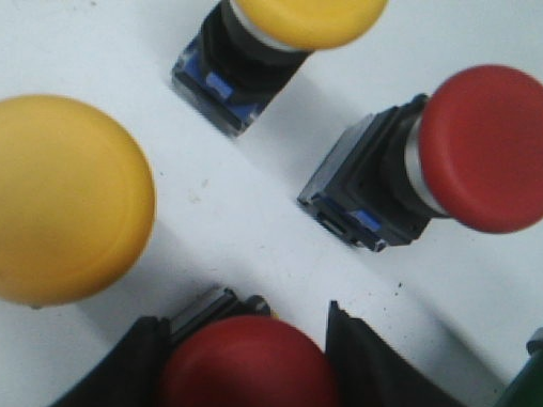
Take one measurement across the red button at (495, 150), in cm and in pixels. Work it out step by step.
Physical size ~ 3.7 cm
Endpoints: (484, 66), (507, 231)
Size in pixels = sqrt((507 - 484)**2 + (231 - 66)**2) = 167 px
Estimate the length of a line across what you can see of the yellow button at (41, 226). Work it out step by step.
Physical size ~ 3.7 cm
Endpoints: (41, 95), (41, 304)
Size in pixels = 304 - 95 = 209 px
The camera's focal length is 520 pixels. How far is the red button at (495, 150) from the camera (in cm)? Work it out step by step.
Distance = focal length * physical size / size in pixels = 520 * 3.7 / 167 = 11.5 cm
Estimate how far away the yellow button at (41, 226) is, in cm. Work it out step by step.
Distance = focal length * physical size / size in pixels = 520 * 3.7 / 209 = 9.2 cm
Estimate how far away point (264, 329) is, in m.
0.10
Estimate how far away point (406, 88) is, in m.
0.20
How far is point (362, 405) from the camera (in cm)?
9.7
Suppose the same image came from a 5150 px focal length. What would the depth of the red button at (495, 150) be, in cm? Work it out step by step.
Distance = focal length * physical size / size in pixels = 5150 * 3.7 / 167 = 114.1 cm
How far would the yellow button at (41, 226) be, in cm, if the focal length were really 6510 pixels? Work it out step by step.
Distance = focal length * physical size / size in pixels = 6510 * 3.7 / 209 = 115.2 cm
